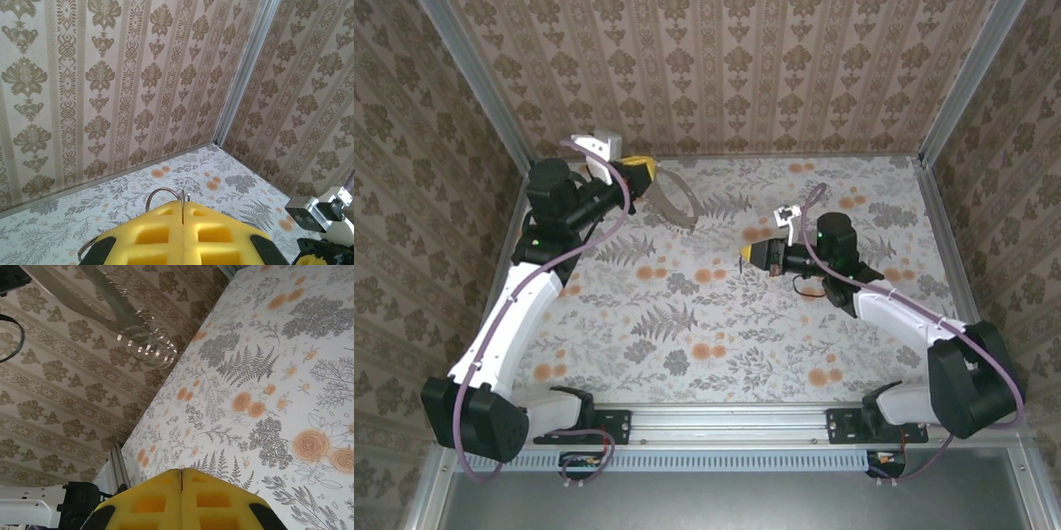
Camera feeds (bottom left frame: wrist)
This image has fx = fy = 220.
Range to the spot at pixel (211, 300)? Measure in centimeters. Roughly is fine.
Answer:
76 cm
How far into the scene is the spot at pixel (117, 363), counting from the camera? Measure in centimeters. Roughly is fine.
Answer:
70 cm
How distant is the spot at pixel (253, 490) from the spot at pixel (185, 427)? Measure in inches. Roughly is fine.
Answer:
9 in
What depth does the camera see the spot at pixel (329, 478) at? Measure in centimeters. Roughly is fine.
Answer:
23 cm
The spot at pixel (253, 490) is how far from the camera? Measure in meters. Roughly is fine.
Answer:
0.29 m
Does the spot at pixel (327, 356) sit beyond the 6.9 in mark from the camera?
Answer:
Yep
